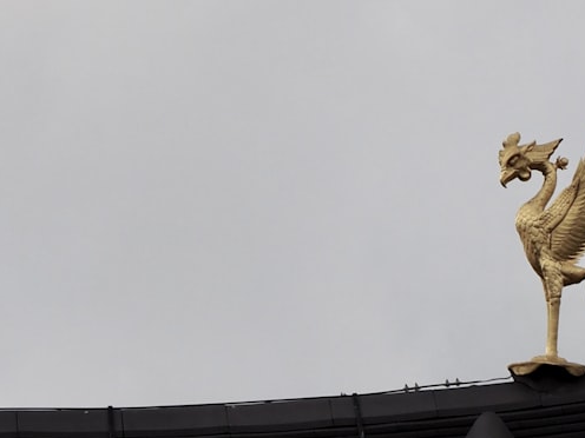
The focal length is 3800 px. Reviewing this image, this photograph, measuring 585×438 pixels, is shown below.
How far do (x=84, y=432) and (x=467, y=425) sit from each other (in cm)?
662

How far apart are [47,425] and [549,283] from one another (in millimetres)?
9001

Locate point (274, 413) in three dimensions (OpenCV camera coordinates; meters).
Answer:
(-0.32, 3.38, 65.84)

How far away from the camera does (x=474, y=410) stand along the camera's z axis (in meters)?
65.2

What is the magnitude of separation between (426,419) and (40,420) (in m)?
6.67

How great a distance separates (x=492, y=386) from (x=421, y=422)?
1373 mm

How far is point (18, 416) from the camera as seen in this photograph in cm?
6584

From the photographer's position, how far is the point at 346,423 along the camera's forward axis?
65.6 m

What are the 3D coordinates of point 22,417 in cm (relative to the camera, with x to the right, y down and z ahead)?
(-465, 343, 6584)

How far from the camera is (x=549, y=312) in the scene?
6565 centimetres

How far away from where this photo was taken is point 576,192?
6627 cm

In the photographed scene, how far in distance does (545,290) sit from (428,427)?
3.14m

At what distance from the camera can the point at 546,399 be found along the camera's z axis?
6496 centimetres

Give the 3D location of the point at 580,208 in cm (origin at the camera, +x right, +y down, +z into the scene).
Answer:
(502, -17, 6614)

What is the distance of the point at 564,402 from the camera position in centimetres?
6489

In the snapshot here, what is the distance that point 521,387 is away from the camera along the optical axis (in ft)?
214

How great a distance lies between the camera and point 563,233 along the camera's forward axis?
66021 millimetres

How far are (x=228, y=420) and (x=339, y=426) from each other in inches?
75.7
